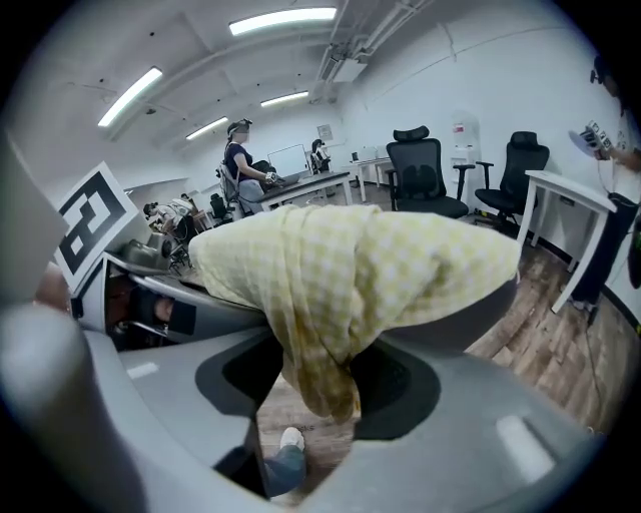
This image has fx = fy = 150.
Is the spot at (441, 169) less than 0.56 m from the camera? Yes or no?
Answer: No
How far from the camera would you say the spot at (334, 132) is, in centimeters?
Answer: 409 cm
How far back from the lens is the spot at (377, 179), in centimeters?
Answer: 350 cm
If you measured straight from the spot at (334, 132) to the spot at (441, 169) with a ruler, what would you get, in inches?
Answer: 174 in
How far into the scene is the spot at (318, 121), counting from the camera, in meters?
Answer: 3.86 m
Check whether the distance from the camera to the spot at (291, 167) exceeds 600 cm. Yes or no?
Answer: No
